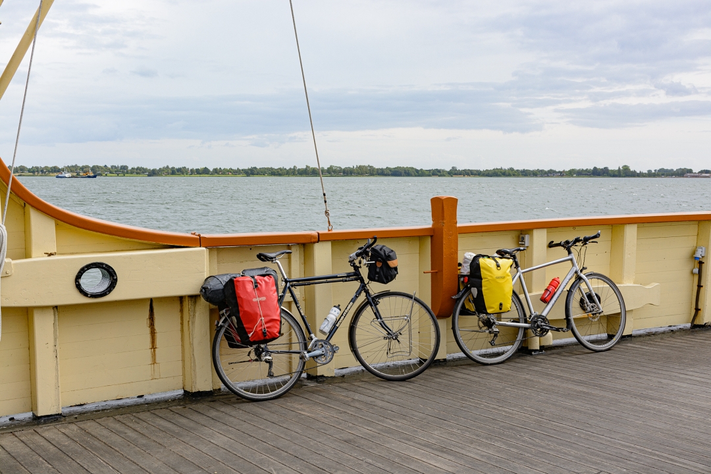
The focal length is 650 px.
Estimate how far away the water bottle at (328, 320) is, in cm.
448.0
